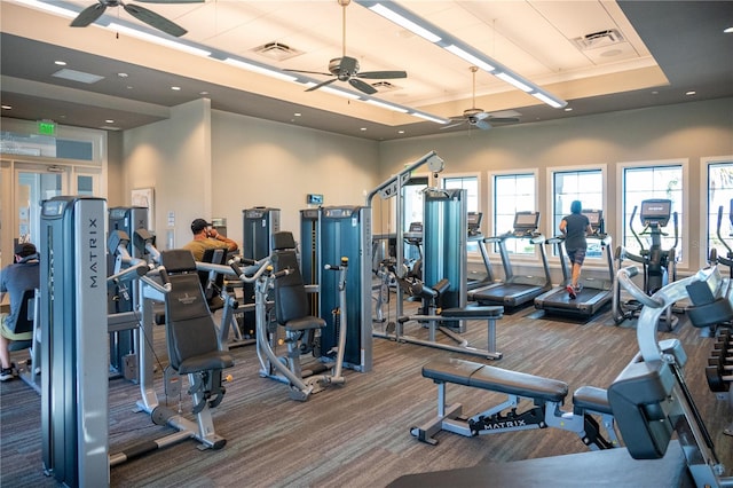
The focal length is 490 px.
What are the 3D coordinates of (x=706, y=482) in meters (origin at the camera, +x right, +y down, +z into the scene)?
(1.01, 0.71, 1.46)

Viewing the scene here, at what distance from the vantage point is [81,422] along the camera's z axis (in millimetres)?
2484

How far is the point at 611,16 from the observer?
5750mm

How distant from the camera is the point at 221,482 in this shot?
278cm

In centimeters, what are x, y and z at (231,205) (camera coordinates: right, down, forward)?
(-248, -71, 903)

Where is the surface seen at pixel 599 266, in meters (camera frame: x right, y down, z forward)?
(4.35, 0.42, 9.16)

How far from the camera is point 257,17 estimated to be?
18.9 ft

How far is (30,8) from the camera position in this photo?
17.4ft

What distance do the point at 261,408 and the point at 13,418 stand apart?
72.9 inches

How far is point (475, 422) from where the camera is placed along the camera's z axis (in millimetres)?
3205

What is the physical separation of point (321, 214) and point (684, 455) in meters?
3.97

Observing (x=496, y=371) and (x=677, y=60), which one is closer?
(x=496, y=371)

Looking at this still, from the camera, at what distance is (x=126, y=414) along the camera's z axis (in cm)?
378

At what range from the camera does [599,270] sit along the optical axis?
9188 mm

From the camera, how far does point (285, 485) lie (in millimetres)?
2760

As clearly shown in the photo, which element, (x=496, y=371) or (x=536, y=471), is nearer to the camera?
(x=536, y=471)

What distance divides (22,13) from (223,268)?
12.7 ft

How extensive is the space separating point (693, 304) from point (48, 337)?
3.00 meters

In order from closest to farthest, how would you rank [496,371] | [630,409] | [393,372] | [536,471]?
[630,409] → [536,471] → [496,371] → [393,372]

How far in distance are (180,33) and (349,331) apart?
3101 mm

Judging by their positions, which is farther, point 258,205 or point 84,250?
point 258,205

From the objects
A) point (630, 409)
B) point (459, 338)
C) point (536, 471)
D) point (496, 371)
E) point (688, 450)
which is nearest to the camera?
point (630, 409)

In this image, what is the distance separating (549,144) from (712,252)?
5107mm
